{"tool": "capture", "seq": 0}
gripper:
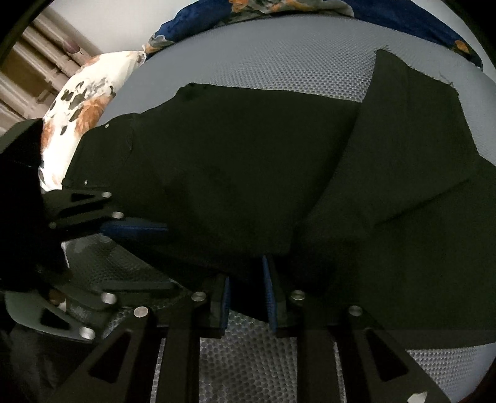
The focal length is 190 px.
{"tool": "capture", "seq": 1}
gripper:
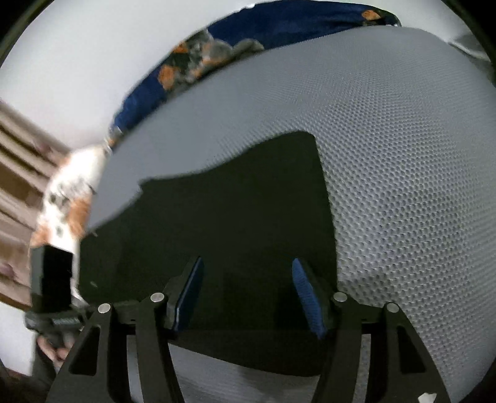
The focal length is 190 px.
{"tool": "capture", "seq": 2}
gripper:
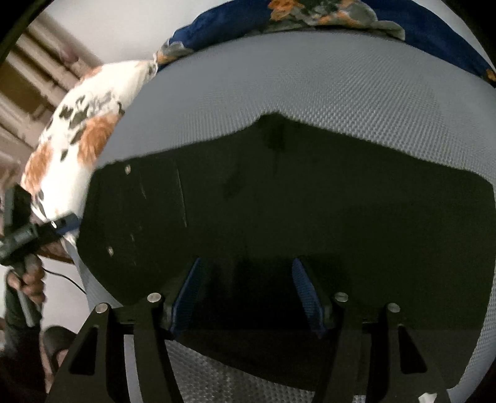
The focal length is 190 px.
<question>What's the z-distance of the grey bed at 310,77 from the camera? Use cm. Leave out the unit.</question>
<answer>20.0</answer>
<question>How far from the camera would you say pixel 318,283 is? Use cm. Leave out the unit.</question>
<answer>8.2</answer>
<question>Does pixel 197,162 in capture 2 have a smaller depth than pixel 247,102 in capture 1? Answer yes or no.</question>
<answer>Yes.</answer>
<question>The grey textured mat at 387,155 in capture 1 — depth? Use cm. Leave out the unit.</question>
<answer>13.0</answer>
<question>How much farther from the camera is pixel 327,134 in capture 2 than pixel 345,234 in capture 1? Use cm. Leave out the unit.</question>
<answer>2.5</answer>
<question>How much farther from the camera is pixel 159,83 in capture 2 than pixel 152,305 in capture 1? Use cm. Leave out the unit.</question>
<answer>31.5</answer>
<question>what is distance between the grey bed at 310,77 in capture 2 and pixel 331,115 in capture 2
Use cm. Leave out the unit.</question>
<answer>8.3</answer>
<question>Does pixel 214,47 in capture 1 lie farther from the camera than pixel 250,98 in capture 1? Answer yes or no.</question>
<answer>Yes.</answer>
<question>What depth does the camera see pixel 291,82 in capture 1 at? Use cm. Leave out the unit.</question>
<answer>23.2</answer>
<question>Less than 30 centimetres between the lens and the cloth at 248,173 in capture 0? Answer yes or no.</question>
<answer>Yes.</answer>
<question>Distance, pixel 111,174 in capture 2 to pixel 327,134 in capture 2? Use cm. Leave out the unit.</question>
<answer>28.4</answer>
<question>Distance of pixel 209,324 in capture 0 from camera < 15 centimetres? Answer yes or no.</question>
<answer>Yes.</answer>
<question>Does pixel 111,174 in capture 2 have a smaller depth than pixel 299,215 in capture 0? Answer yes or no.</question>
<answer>No.</answer>
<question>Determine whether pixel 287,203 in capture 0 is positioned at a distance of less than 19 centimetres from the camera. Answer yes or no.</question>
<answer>Yes.</answer>
